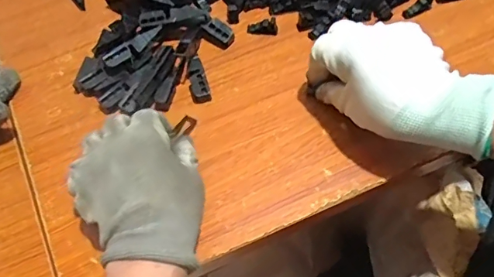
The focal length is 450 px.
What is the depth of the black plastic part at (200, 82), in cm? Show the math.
Opposite edges: (191, 57), (204, 102)
True size: about 4.5 cm
Size in pixels = sqrt((204 - 191)^2 + (102 - 57)^2) = 47 px
Depth = focal length * true size / size in pixels = 450 * 4.5 / 47 = 43.1 cm
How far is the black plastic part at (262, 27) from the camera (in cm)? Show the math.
Opposite edges: (247, 26), (278, 28)
True size: about 3.1 cm
Size in pixels = sqrt((278 - 247)^2 + (28 - 26)^2) = 31 px
Depth = focal length * true size / size in pixels = 450 * 3.1 / 31 = 45.0 cm
